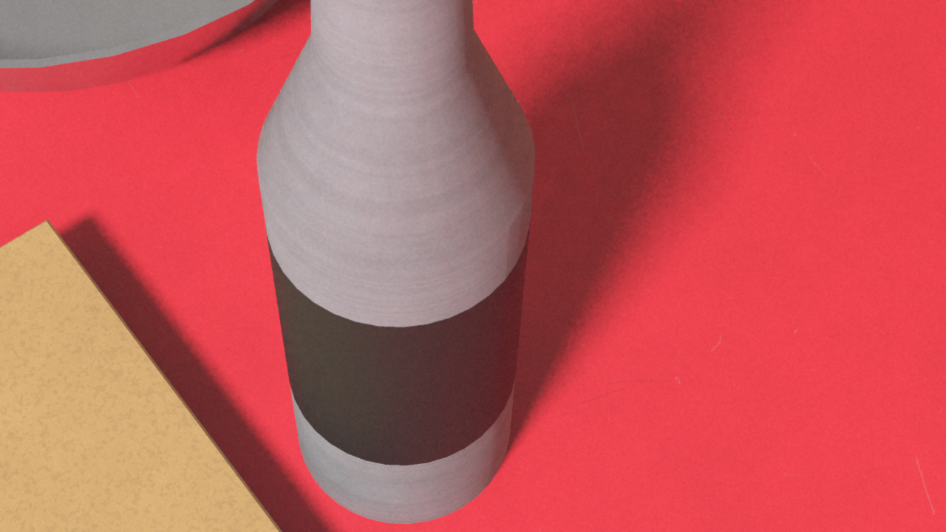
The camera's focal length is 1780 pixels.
Determine whether the surface at (178, 452) or the surface at (865, 139) is closer to the camera. The surface at (178, 452).
Can you tell how far the surface at (850, 309) is from the camera? No need to be exact. 524 millimetres.
Give me the depth of the surface at (264, 286). No need to be exact. 524 millimetres.
Estimate how far from the lens the surface at (525, 298) is. No need to be exact. 524 millimetres.
